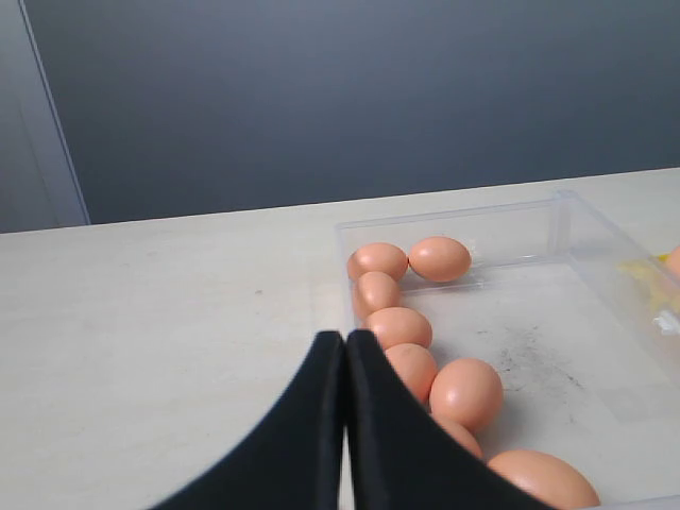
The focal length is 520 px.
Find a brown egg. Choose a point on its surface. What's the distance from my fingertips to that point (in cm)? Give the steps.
Where the fingertips would meet: at (345, 370), depth ≈ 12.0 cm
Brown egg: at (465, 395), depth ≈ 32.3 cm
Forward = object depth - fingertip depth = 32.3 - 12.0 = 20.3 cm
Right of the fingertips ≈ 7.7 cm
Down from the fingertips ≈ 6.9 cm
Distance = √(forward² + right² + down²) = √(20.3² + 7.7² + 6.9²) = 22.8 cm
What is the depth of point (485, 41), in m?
0.886
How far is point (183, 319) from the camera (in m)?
0.482
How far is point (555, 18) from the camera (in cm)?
88.5
